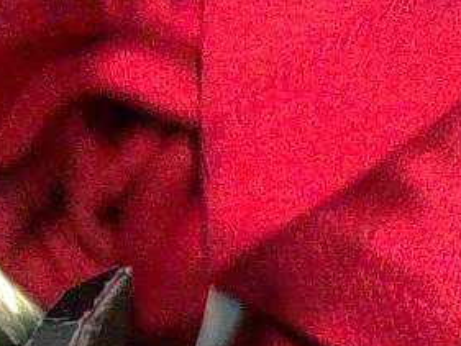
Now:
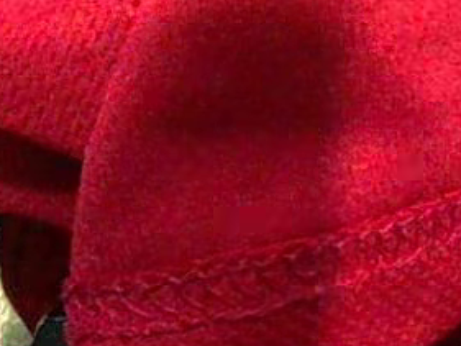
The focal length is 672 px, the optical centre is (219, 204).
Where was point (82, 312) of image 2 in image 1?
moved
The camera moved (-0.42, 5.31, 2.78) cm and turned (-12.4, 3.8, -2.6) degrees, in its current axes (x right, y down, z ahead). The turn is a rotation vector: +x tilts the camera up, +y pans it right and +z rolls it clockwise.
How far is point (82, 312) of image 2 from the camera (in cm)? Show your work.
Same point in image 1: it moved, so can't triangulate
Estimated depth ≈ 7.1 cm
